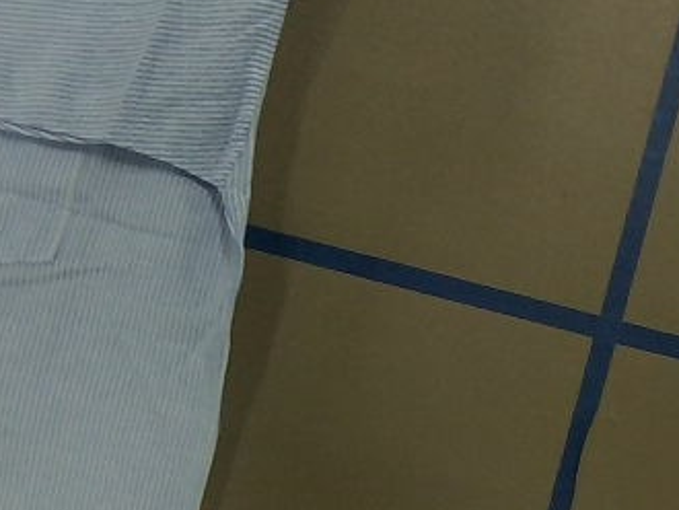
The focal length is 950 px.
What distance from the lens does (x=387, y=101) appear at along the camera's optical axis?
412 mm

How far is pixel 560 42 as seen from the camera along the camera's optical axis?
0.409 metres

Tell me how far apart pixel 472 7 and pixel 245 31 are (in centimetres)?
9.6

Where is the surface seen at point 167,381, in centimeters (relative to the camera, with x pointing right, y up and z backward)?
(-7.1, -5.3, -40.7)

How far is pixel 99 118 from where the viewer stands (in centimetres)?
41.2

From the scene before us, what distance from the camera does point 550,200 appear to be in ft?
1.326

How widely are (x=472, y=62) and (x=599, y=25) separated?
2.27 inches

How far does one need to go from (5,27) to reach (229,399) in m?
0.180

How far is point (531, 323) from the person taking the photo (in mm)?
400

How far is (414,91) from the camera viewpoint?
412mm

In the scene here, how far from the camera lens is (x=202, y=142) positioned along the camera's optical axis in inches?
16.03

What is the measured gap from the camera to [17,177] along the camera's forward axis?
41.5 centimetres

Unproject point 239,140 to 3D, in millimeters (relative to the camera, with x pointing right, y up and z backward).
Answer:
(-40, 47, -405)

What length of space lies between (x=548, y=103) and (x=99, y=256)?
0.656 ft

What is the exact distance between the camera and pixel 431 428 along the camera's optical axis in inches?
15.74

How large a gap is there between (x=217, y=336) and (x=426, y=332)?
88 mm

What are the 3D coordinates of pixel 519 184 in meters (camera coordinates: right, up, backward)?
(0.077, 0.031, -0.406)

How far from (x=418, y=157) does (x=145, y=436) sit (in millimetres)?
165
